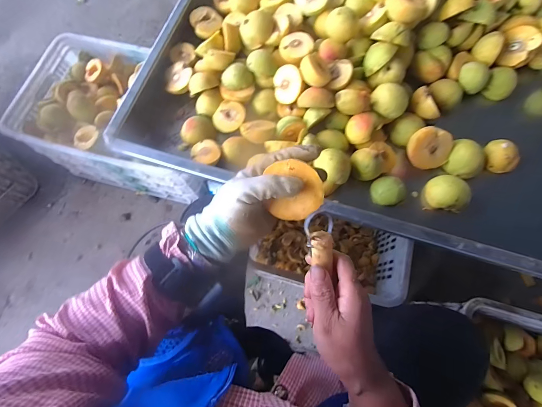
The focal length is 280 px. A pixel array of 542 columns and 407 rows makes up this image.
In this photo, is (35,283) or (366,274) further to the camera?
(35,283)

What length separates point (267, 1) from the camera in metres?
0.585

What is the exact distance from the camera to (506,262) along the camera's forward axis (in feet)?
1.391

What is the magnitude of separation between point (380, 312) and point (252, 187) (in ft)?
1.382

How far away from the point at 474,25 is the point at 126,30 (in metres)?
1.239

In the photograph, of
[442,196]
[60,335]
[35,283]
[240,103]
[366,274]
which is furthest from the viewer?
[35,283]

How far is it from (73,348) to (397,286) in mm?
565

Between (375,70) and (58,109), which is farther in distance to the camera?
(58,109)

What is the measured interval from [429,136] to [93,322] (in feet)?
1.800

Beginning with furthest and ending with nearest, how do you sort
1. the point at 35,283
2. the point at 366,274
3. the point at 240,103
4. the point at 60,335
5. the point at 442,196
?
the point at 35,283
the point at 366,274
the point at 240,103
the point at 442,196
the point at 60,335

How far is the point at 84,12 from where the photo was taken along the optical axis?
3.960ft

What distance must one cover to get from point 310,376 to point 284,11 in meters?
0.633

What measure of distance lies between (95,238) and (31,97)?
446 millimetres

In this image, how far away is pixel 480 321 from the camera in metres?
0.668

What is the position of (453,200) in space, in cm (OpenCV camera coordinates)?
(30.1, -0.4, 46.3)

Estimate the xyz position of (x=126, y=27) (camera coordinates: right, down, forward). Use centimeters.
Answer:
(-60.3, -73.5, 117.4)

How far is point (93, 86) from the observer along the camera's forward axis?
2.675 feet

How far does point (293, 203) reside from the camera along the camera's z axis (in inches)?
11.54

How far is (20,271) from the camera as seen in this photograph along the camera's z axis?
88.8cm

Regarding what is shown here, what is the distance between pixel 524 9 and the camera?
0.576 metres

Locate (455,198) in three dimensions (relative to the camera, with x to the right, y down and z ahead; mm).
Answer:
(303, -8, 460)

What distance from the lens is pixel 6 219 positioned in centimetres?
91.2

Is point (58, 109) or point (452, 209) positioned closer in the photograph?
point (452, 209)
